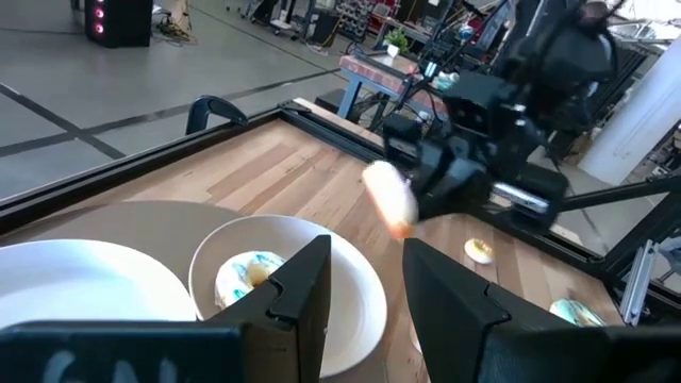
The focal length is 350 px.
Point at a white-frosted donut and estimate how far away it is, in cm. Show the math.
Pixel: (249, 267)
Edges: (215, 293), (271, 252)
Size in pixels = sqrt((271 - 215)^2 + (293 - 252)^2) = 69 px
Physical size ≈ 6.8 cm
Distance from the camera = focal length * physical size / size in pixels = 350 * 6.8 / 69 = 34.5 cm
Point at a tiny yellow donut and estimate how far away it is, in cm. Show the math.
Pixel: (479, 250)
Edges: (466, 241), (492, 261)
Size in pixels = sqrt((492 - 466)^2 + (261 - 241)^2) = 33 px
Physical size ≈ 5.2 cm
Distance from the camera = focal length * physical size / size in pixels = 350 * 5.2 / 33 = 55.2 cm
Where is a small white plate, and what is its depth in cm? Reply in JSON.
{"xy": [280, 234], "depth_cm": 41.8}
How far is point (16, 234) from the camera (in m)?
0.32
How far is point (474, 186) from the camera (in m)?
0.31
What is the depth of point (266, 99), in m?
3.52
